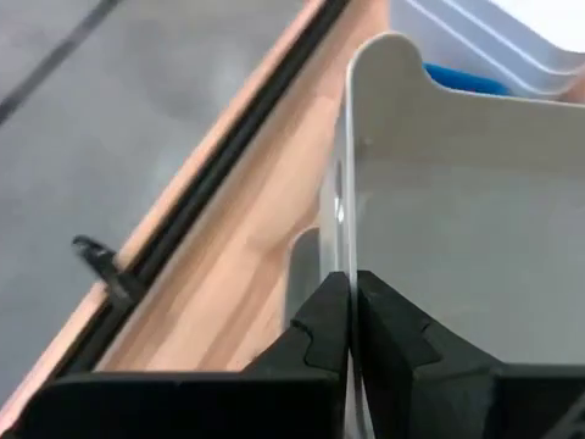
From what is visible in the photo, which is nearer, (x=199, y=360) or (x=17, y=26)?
(x=199, y=360)

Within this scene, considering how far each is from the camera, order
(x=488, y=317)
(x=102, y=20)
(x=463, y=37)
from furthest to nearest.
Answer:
(x=102, y=20), (x=463, y=37), (x=488, y=317)

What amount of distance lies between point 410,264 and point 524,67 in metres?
0.22

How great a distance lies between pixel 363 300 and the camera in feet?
0.28

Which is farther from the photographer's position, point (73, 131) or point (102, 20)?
point (102, 20)

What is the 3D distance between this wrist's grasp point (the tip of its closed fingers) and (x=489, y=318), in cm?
11.6

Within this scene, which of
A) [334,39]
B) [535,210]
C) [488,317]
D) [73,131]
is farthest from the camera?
[73,131]

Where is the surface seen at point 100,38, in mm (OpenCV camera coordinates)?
(-800, -757, 1698)

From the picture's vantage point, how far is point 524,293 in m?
0.20

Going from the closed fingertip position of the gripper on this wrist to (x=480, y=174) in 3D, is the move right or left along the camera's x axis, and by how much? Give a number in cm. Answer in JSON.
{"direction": "right", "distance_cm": 8.6}

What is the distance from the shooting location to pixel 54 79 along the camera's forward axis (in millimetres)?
1627

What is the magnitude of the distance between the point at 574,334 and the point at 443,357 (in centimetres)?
18.8

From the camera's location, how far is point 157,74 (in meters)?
1.60

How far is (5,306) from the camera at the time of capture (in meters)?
1.28

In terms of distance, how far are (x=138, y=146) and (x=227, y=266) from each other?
4.113 ft

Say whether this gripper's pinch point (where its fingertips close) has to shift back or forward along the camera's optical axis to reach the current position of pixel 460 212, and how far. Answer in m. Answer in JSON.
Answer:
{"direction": "forward", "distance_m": 0.094}

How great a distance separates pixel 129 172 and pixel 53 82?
56.8cm

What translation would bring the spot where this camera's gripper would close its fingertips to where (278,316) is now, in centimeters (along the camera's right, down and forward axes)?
(-2.9, 6.3, 23.1)

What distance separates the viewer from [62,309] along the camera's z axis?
126.2 centimetres

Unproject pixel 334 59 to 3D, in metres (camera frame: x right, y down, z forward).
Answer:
(0.048, -0.180, 0.442)

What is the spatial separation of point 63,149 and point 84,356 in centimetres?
139.0

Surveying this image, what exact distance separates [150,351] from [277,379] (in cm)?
33.9

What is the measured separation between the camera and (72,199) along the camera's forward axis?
1407 mm

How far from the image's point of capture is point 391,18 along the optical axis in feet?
1.28

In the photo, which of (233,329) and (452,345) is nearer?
(452,345)

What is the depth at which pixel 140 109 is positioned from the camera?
1.53 metres

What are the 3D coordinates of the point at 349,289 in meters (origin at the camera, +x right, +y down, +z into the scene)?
(0.013, 0.016, 0.091)
